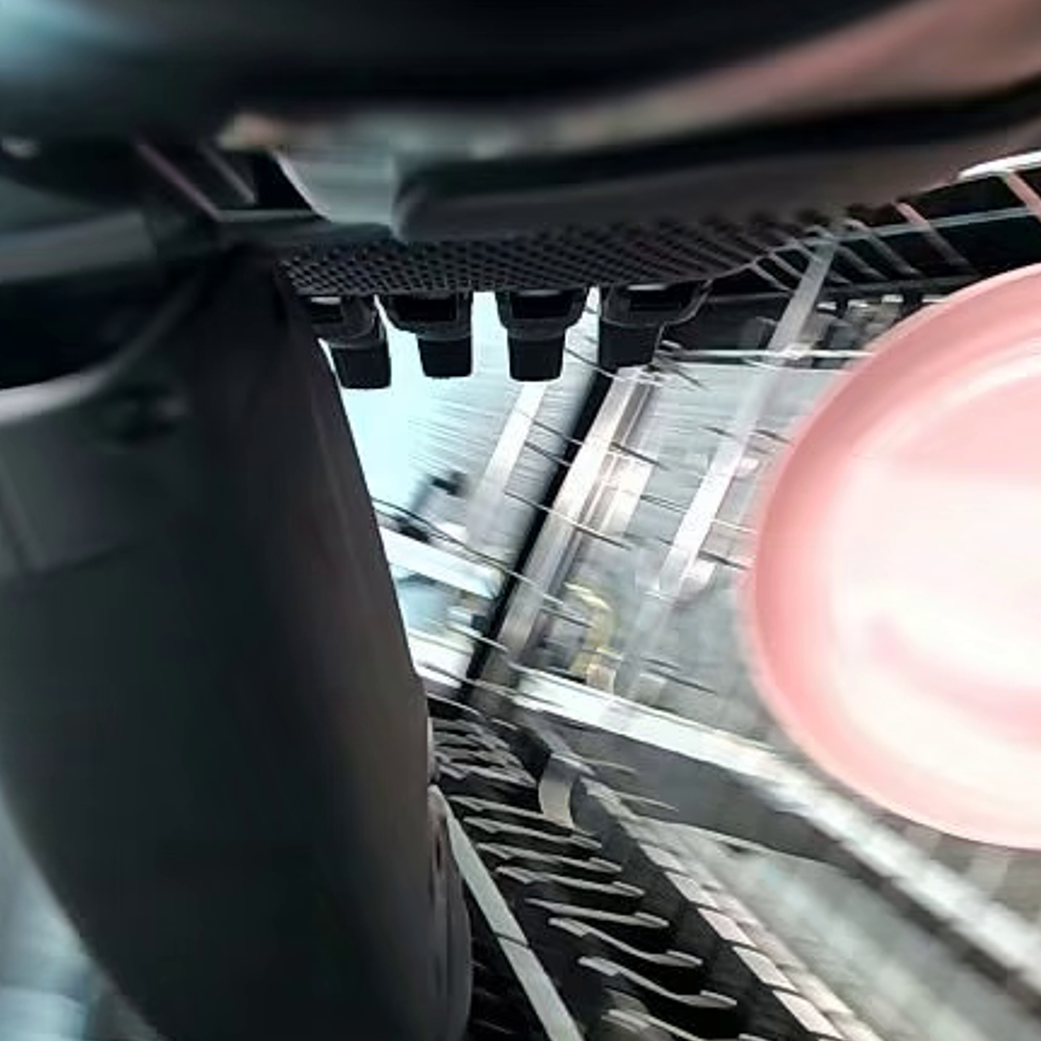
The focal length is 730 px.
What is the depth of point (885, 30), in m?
0.043
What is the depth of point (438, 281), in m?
0.081
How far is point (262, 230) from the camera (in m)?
0.061
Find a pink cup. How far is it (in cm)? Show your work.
Position in the image: (1010, 554)
Edges: (990, 281), (990, 841)
Apparent span = 841 - 281 = 560 px
Physical span ≈ 19.0 cm
Distance = focal length × physical span / apparent span = 730 × 19.0 / 560 = 24.8 cm
